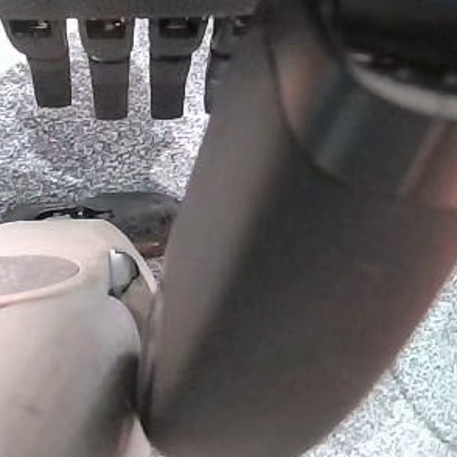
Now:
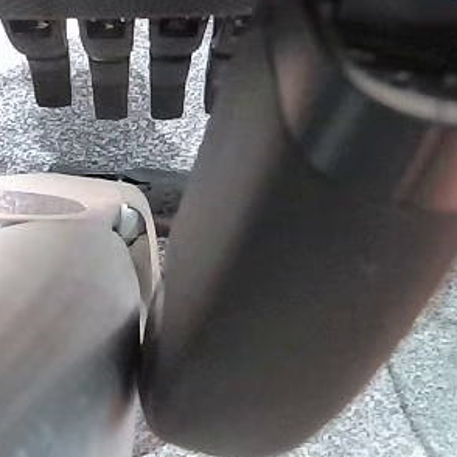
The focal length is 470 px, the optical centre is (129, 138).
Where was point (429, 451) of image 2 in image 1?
[435, 432]
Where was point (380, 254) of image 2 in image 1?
on the gripper
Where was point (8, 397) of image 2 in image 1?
out of view
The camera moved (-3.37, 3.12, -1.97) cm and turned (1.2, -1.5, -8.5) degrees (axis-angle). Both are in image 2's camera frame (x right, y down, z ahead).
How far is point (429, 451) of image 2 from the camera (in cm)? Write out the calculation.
In image 1: (435, 432)
Lens distortion: small
Without the rotation = (435, 432) rotated by (-1.2, 1.5, 8.5) degrees = (408, 495)
Shift in y = 495 - 451 = 44 px
Pixels from centre = 495 - 138 = 357 px
Depth = (focal length * move down - pixels from centre * move ahead) / shift = (470 * 3.12 - 357 * (-1.97)) / 44 = (1466.4 - (-703.29)) / 44 = 2169.69 / 44 = 49.3 cm
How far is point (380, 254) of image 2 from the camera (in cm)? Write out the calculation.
In image 1: it moves with the camera, so can't triangulate
Depth by eye ~ 5.7 cm
